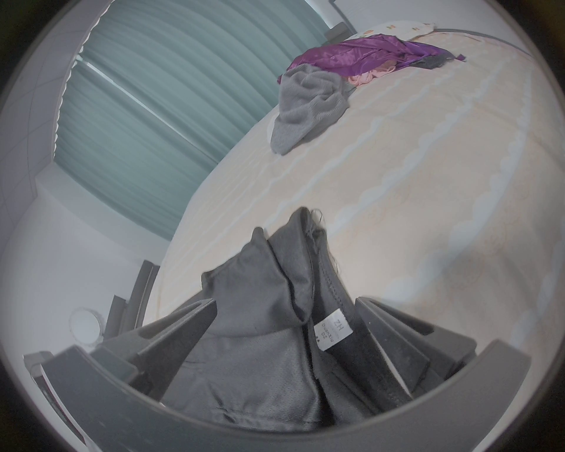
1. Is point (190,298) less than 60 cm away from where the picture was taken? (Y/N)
Y
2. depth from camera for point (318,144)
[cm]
22.9 cm
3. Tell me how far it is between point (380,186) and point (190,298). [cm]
34.8 cm
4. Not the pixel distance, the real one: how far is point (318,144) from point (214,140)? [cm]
148.7 cm
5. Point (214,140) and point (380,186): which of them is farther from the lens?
point (214,140)
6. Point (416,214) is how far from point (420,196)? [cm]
1.8 cm
